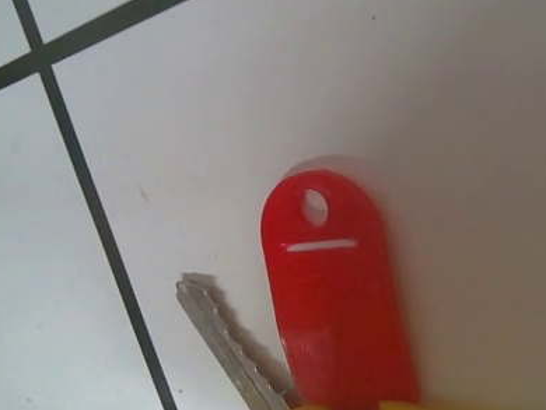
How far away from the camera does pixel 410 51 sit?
0.250 ft

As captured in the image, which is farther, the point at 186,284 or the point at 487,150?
the point at 186,284

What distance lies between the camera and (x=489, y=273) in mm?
78

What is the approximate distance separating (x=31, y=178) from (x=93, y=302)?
1.14 inches

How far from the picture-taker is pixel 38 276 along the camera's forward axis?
0.426 ft

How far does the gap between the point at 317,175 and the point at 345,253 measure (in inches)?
0.51

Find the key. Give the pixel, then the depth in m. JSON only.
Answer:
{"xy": [228, 347], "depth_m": 0.105}

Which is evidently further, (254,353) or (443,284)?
(254,353)

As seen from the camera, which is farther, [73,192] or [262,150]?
[73,192]

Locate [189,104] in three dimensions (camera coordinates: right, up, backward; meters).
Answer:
(-0.014, 0.017, -0.097)

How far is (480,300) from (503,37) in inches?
1.48

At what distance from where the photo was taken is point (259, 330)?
0.335 ft

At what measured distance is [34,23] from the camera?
111 millimetres

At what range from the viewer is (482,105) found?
0.240ft

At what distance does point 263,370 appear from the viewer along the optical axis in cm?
10.4

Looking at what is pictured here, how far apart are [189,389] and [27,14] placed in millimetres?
79

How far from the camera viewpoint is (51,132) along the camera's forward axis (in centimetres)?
11.6

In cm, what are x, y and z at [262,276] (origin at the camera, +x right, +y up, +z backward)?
(-0.2, -1.3, -9.9)
